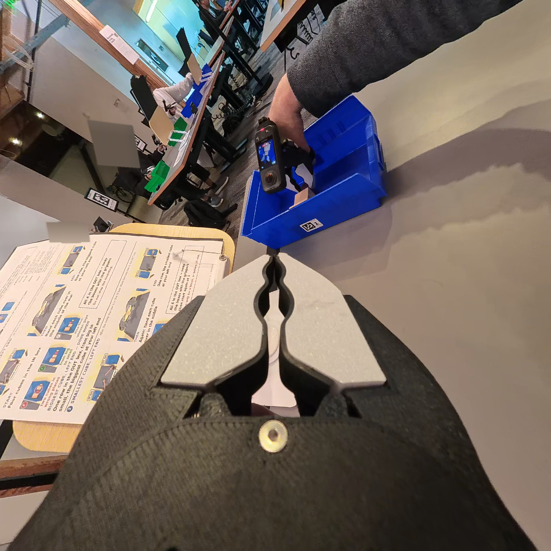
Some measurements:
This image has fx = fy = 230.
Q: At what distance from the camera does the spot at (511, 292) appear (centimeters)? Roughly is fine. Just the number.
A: 26
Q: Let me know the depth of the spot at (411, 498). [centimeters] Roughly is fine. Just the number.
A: 4
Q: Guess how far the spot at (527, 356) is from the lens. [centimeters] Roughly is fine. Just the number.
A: 23
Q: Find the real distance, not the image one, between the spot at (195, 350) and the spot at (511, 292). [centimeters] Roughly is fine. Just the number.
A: 34
